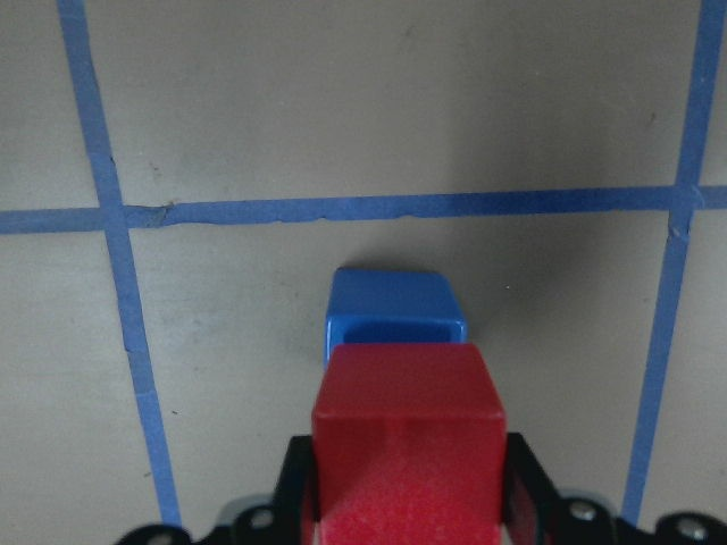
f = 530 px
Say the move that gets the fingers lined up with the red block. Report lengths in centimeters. Right: 0.0 cm, then up: 2.2 cm
